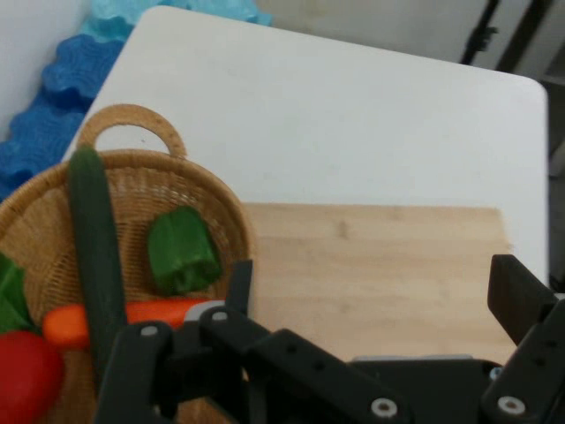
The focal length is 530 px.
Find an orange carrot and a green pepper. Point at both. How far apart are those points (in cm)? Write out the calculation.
Orange carrot: at (65, 327), depth ≈ 49.7 cm
Green pepper: at (185, 264), depth ≈ 50.3 cm
Gap across the image ≈ 12.3 cm
Depth gap = 50.3 - 49.7 = 0.6 cm
Straight-line distance = √(gap across the image² + depth gap²) = √(12.3² + 0.6²) = 12.3 cm
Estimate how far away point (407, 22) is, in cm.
115.2
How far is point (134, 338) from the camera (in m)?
0.126
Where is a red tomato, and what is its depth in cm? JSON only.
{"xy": [32, 368], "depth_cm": 45.6}
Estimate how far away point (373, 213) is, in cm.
62.9
